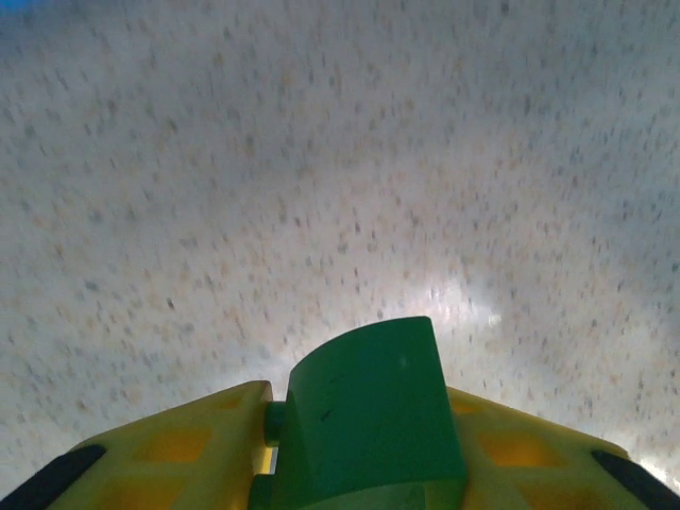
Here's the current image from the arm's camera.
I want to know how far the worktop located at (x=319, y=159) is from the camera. 159 millimeters
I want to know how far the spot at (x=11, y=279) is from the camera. 152 millimeters
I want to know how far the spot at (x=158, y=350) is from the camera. 166 millimeters
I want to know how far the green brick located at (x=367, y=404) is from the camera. 70 millimeters
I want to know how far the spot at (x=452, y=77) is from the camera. 159 millimeters
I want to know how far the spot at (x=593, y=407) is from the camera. 206 millimeters
